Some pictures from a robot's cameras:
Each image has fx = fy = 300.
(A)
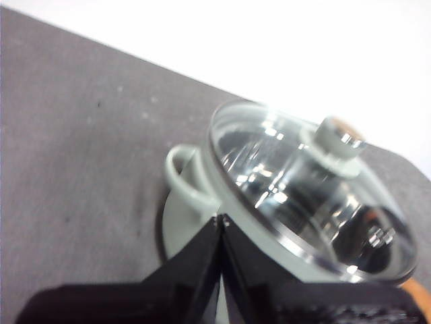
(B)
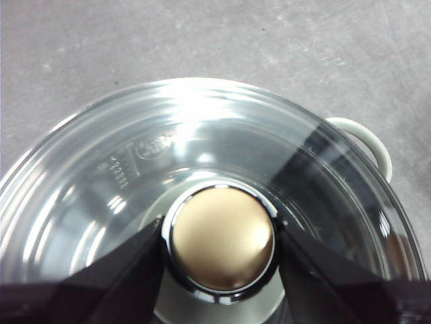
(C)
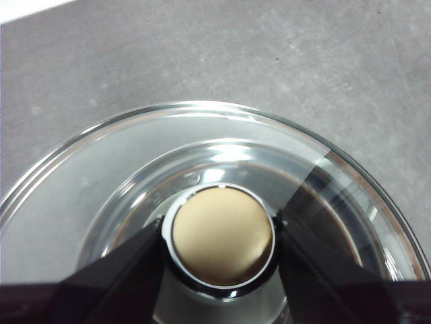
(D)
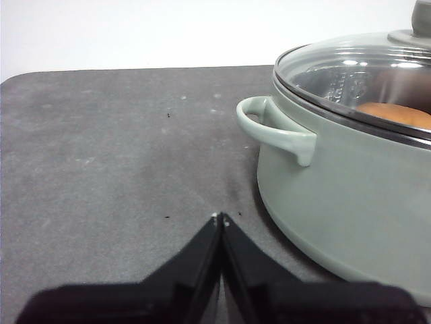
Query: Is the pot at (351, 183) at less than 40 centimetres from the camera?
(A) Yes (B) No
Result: A
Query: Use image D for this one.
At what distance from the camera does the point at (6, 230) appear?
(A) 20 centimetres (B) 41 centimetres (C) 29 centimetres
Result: C
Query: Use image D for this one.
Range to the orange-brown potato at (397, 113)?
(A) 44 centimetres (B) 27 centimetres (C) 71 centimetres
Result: B
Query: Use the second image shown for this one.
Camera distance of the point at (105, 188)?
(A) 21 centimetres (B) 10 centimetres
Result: A
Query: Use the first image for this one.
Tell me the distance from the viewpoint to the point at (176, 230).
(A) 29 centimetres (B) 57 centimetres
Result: A
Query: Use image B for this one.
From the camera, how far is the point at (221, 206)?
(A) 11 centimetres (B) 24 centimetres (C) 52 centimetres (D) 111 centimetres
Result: A
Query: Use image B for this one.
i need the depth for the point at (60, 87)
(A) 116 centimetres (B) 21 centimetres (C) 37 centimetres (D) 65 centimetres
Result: C
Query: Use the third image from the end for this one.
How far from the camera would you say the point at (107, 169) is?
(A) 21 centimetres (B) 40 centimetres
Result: A
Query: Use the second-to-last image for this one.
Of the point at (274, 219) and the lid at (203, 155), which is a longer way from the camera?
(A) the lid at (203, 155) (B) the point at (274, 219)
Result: A
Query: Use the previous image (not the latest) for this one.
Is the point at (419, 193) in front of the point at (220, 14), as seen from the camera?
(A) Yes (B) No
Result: A
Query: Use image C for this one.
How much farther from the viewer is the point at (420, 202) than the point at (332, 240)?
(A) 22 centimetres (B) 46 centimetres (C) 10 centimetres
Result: A
